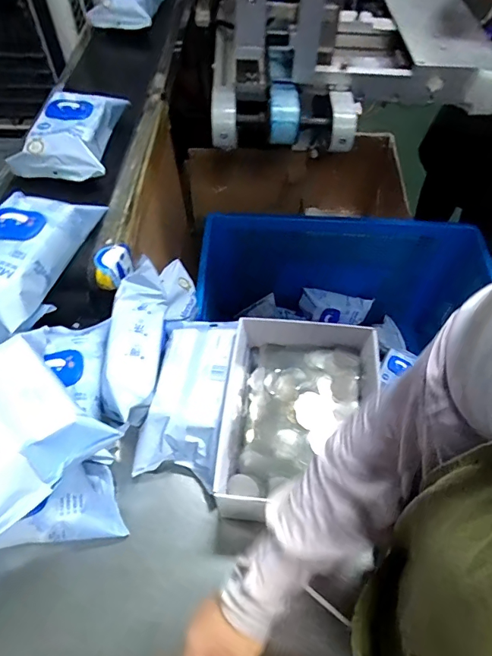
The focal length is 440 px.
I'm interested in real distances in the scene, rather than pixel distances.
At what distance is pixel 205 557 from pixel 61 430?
252mm

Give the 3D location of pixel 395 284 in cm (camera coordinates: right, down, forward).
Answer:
(61.5, -17.8, 177.8)

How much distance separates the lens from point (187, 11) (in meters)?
2.02

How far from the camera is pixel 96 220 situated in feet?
2.42

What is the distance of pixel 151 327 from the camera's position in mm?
652

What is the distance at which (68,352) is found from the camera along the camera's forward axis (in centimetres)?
64.9

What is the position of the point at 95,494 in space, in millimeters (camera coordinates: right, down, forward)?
(-194, 215, 569)

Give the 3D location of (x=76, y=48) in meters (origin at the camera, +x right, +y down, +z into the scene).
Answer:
(-0.595, -0.981, 1.569)

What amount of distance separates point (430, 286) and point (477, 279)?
6.69 inches

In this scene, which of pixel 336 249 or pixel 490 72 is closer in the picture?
pixel 490 72

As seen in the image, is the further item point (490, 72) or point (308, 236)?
point (308, 236)

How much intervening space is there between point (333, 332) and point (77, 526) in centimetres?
42.6

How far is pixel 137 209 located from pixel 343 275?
1.09m

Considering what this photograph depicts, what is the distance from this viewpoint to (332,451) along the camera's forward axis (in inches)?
15.68

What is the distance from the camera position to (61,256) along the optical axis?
67.2 centimetres

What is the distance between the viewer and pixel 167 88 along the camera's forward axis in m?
1.27

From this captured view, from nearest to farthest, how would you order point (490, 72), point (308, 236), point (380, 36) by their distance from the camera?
point (490, 72) → point (380, 36) → point (308, 236)

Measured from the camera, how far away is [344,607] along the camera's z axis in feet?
1.85

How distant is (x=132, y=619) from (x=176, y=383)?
0.29m

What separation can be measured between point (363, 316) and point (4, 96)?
1.67m

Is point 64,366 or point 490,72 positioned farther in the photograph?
point 490,72

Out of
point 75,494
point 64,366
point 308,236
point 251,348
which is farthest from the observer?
point 308,236

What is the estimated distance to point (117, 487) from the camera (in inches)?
24.14
